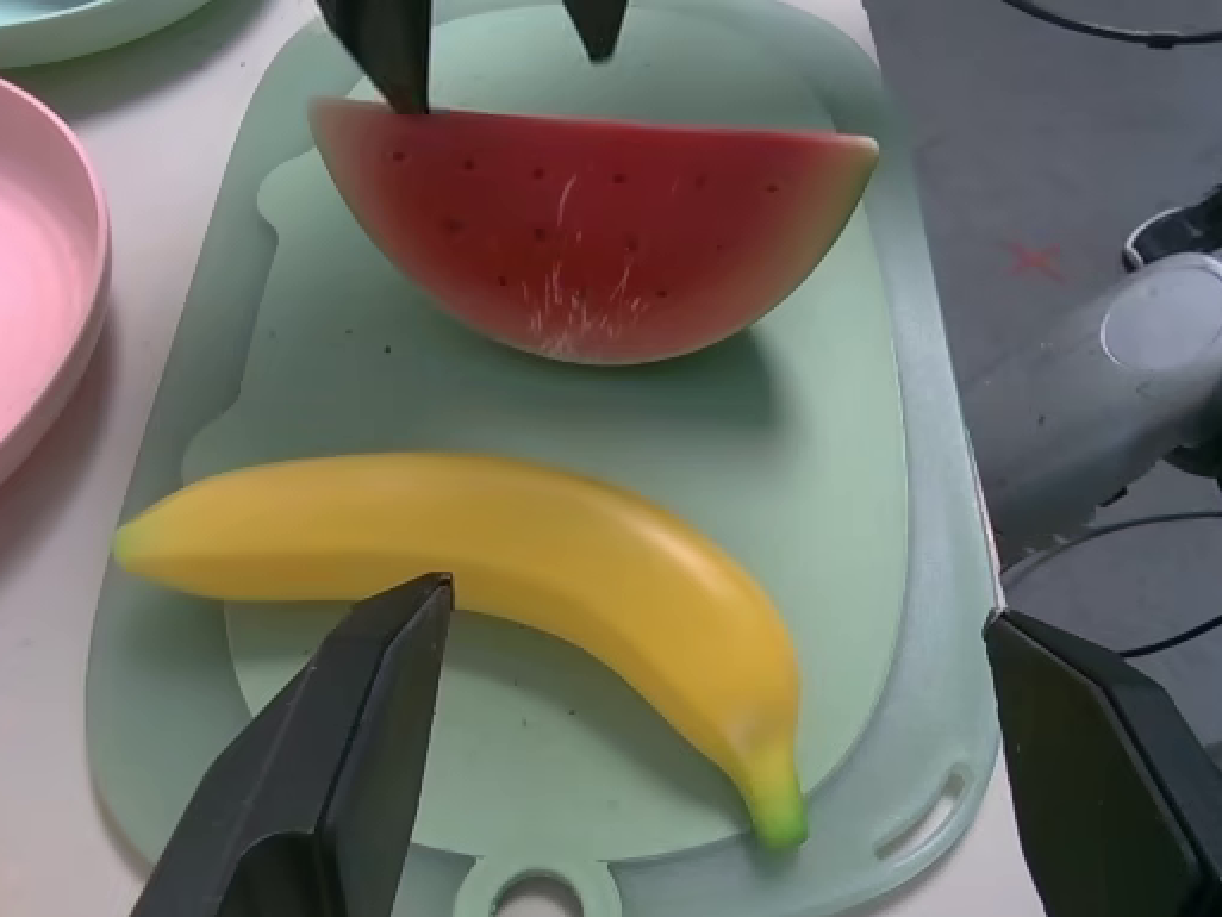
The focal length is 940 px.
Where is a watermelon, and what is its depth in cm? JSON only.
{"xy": [580, 239], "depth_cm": 24.1}
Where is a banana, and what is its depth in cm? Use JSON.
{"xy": [563, 553], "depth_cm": 21.4}
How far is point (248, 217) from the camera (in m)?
0.296
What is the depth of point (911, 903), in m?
0.211
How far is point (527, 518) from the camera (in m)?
0.216
